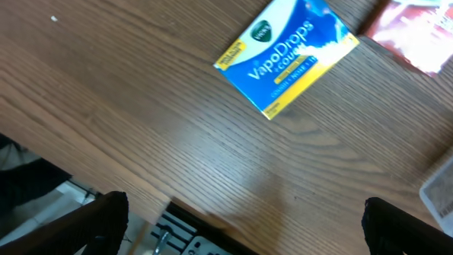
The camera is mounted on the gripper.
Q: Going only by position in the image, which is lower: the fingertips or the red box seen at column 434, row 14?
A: the fingertips
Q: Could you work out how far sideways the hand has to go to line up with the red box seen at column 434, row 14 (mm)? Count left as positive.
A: -156
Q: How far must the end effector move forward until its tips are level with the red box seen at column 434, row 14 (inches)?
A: 5.8
